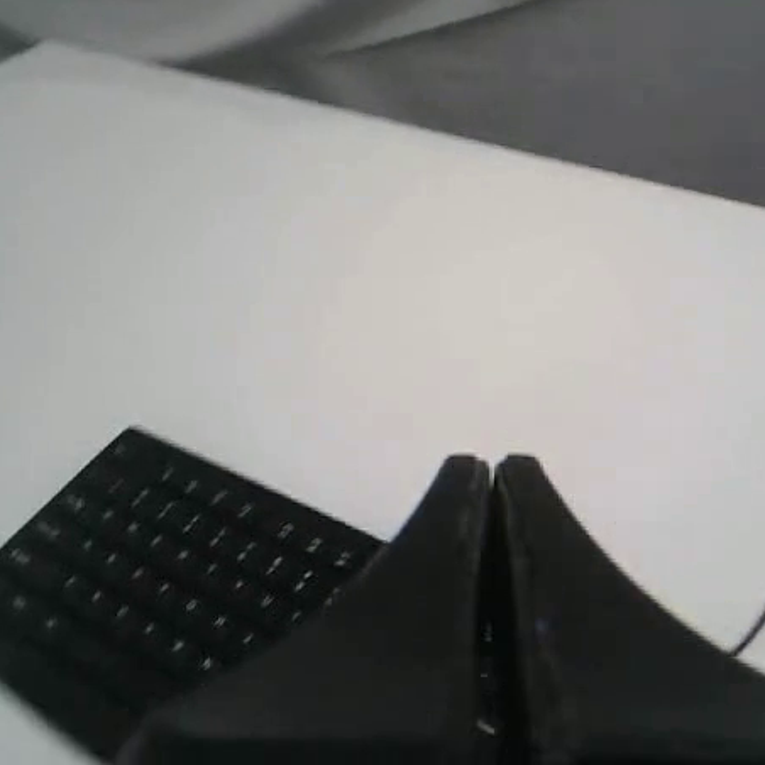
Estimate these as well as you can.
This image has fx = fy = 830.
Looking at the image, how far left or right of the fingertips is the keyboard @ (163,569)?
6.3in to the left.
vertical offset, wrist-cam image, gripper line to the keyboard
7.6in down.
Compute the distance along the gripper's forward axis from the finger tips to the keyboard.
Approximately 10.2in.
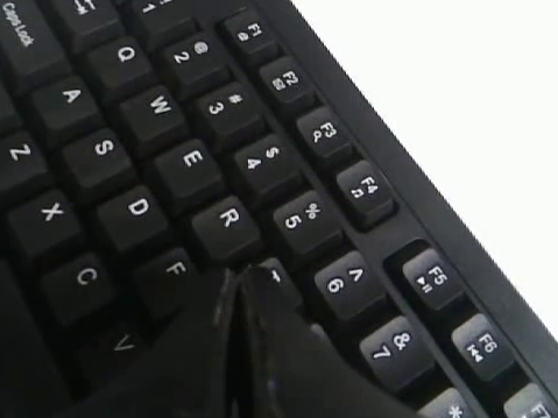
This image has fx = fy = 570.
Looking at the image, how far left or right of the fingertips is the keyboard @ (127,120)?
1.1in to the left.
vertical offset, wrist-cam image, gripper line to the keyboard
1.4in up.
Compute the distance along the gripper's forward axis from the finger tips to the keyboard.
Approximately 1.9in.
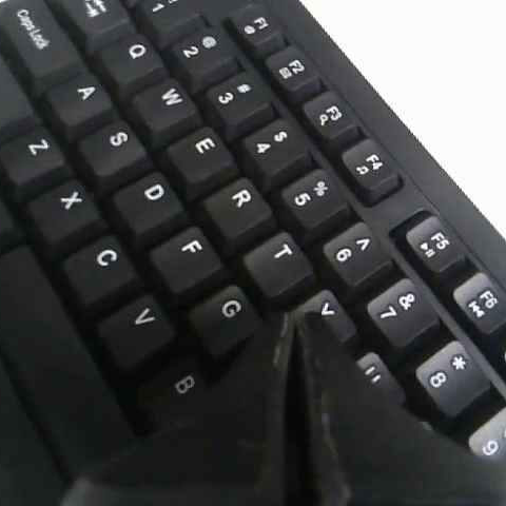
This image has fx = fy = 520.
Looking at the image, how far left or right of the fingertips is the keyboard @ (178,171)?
1.2in to the left.
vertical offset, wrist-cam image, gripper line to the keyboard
1.6in up.
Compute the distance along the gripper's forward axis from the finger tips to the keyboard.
Approximately 1.5in.
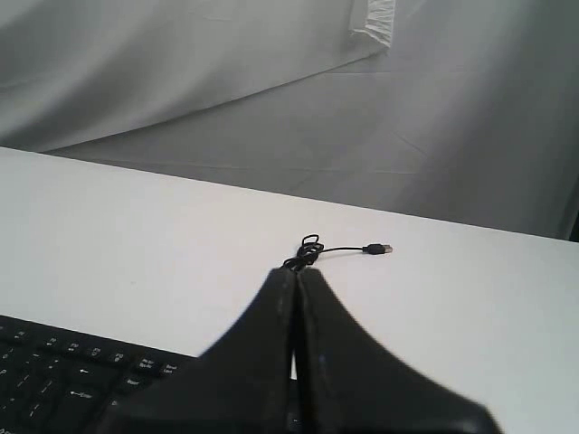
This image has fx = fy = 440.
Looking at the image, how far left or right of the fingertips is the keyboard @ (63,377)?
6.4in to the left.
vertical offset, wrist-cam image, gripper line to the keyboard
6.4in down.
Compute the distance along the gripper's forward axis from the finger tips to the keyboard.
Approximately 6.4in.
